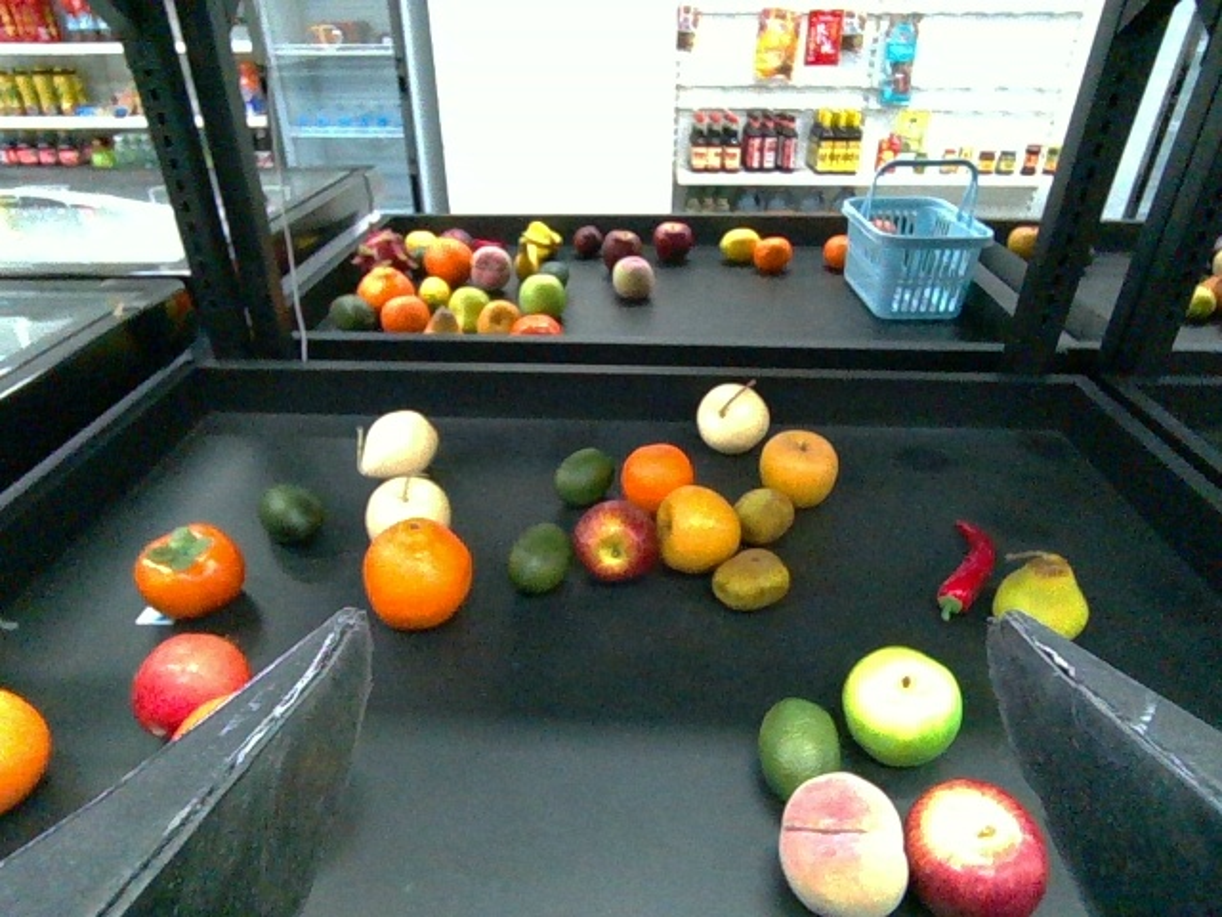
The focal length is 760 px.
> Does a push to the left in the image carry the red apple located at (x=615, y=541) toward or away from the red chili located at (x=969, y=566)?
away from
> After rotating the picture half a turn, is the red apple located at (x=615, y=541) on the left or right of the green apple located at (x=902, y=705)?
right
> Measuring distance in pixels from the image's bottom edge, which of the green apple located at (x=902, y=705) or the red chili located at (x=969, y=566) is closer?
the green apple
